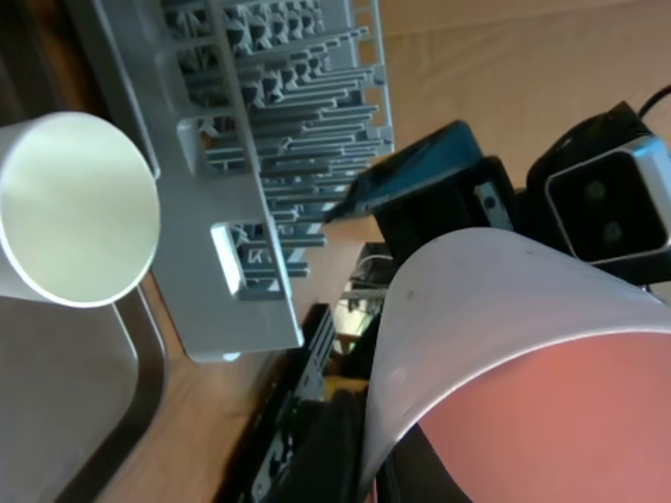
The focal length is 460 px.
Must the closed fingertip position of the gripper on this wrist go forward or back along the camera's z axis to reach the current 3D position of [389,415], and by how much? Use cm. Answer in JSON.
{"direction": "back", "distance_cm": 2.0}

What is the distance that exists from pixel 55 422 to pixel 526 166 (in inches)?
32.07

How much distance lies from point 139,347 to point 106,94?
166mm

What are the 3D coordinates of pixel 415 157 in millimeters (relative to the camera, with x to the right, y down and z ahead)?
(33, -39, 186)

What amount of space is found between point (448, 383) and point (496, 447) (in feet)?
0.22

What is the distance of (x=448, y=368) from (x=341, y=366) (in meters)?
0.61

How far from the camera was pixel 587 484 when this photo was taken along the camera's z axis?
0.343 feet

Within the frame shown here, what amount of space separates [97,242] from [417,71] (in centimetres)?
73.1

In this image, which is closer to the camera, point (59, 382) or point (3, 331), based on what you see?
point (3, 331)

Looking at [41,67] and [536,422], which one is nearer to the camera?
[536,422]

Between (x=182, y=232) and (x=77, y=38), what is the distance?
13.1cm

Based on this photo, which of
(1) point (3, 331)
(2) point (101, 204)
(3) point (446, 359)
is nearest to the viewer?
(3) point (446, 359)

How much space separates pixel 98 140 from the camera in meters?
0.19

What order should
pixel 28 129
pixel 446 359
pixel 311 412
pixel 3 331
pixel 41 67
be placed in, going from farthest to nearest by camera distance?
pixel 311 412
pixel 41 67
pixel 3 331
pixel 28 129
pixel 446 359

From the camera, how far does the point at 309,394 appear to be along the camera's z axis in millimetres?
567

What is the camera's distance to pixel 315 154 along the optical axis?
51.6 cm

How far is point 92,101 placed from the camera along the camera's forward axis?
289mm

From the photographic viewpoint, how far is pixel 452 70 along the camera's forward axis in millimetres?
798

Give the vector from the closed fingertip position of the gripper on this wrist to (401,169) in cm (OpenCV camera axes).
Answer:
(2.2, -6.7, 8.8)

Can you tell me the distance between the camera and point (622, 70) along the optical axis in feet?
2.41

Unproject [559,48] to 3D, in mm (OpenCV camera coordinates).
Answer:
(379, -344, 741)

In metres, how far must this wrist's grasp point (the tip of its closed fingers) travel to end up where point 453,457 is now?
0.04

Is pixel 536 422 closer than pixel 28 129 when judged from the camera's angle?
Yes

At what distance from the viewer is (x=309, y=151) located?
529mm

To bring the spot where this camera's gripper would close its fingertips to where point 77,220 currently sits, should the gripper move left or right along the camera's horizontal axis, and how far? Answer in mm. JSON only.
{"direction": "left", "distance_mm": 120}

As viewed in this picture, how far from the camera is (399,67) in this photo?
2.679 ft

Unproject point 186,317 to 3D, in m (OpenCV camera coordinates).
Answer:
(-0.115, 0.051, 0.358)
